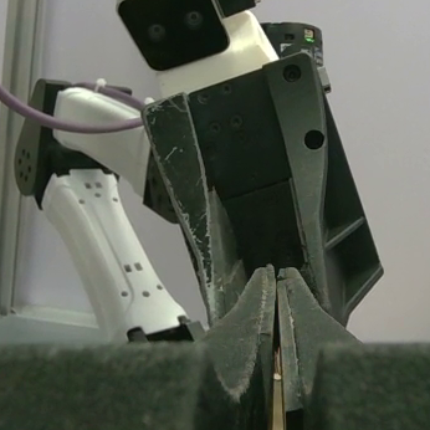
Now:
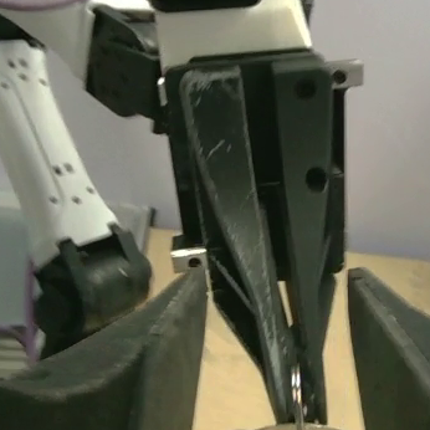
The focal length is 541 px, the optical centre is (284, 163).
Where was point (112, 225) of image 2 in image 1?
[181, 318]
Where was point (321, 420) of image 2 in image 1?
moved
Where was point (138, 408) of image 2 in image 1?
on the gripper
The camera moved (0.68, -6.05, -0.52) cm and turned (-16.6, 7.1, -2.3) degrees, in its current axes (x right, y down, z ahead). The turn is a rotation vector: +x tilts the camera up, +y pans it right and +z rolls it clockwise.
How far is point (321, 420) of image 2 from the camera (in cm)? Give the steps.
Same point in image 1: it moved, so can't triangulate
Estimated depth ~ 17.2 cm
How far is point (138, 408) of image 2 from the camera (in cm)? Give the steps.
Same point in image 1: it moves with the camera, so can't triangulate
Estimated depth ~ 7.9 cm
